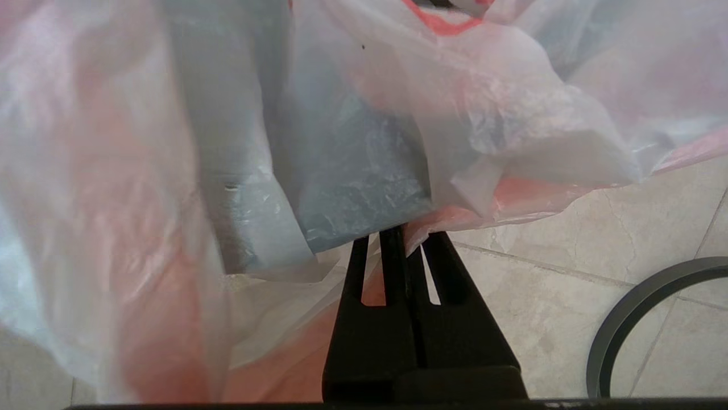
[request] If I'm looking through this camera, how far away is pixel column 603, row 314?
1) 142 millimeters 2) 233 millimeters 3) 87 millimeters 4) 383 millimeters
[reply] 4) 383 millimeters
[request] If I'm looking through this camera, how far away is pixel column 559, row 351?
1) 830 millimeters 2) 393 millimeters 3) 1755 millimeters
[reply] 2) 393 millimeters
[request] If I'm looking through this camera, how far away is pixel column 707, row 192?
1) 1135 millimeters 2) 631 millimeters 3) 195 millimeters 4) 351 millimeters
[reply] 4) 351 millimeters
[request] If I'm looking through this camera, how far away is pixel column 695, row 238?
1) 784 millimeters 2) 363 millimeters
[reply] 2) 363 millimeters
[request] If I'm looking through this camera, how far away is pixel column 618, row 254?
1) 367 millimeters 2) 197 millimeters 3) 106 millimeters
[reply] 1) 367 millimeters
